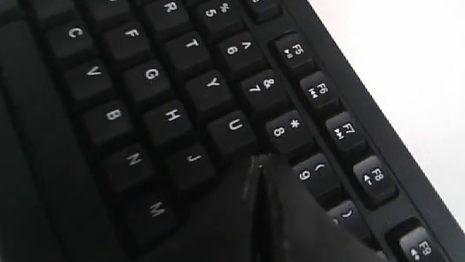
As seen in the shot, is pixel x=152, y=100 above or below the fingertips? above
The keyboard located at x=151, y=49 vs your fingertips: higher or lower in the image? higher
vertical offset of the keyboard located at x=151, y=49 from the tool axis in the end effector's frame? up 1.1 in
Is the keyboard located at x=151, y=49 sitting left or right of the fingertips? left
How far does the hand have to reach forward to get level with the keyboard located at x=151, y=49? 2.6 in
